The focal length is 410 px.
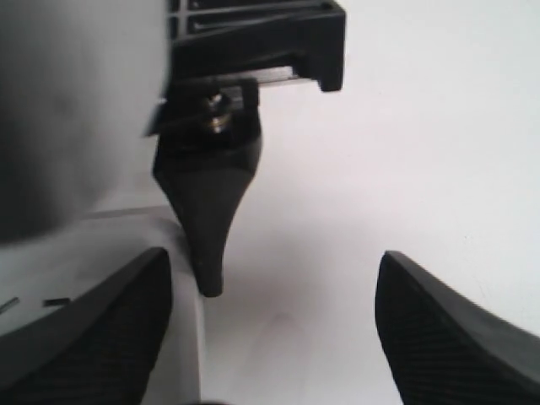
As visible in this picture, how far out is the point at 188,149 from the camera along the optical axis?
3.63 inches

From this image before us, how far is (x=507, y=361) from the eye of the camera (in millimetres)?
63

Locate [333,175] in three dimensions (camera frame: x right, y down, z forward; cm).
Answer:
(2.8, -0.4, 17.6)

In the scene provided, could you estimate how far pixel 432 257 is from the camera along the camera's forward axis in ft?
0.541

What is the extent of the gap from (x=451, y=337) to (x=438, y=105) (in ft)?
0.477

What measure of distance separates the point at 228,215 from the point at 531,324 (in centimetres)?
12.8

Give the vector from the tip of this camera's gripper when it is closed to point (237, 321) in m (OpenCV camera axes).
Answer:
(-0.013, 0.015, 0.028)

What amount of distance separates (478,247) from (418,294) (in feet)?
0.307

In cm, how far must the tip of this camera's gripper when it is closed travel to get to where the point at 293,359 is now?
3.8

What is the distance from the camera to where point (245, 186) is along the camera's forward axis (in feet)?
0.326

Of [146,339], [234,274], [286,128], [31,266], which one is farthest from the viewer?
[286,128]

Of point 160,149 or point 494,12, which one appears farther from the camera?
point 494,12

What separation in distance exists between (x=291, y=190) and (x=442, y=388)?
107 millimetres

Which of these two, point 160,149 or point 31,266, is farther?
point 31,266

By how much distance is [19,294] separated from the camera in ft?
0.402

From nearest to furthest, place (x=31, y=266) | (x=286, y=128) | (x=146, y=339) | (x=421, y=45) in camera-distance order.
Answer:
1. (x=146, y=339)
2. (x=31, y=266)
3. (x=286, y=128)
4. (x=421, y=45)

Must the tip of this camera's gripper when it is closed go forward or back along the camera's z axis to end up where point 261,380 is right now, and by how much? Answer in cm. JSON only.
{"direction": "forward", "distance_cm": 2.2}

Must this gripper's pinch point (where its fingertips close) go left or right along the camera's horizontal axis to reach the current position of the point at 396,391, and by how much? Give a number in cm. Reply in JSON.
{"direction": "right", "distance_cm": 2.8}

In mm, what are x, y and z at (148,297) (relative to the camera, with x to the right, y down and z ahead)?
(-26, 24, 90)

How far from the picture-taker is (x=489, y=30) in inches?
8.51

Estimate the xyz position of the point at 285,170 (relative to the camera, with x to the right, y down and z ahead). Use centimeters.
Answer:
(0.7, -0.6, 17.5)

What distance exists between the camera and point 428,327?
80mm

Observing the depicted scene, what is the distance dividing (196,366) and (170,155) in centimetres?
6.7

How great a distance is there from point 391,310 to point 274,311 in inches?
2.44

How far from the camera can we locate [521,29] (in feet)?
0.716

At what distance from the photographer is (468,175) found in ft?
0.594

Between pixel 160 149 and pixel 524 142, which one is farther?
pixel 524 142
